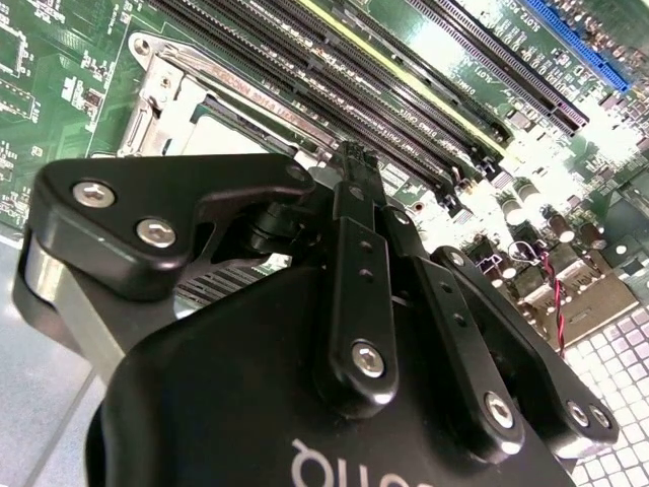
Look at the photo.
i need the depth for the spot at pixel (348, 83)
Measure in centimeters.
Close to 14.8 centimeters.
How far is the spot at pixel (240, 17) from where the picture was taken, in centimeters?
13.5 centimeters or so.
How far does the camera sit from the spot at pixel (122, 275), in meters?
That's 0.070 meters.
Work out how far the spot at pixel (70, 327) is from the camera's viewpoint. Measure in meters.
Estimated at 0.076 meters.
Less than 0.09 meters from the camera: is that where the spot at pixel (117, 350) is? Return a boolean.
true
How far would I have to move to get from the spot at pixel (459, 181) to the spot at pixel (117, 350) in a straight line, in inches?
Roughly 5.4 inches.
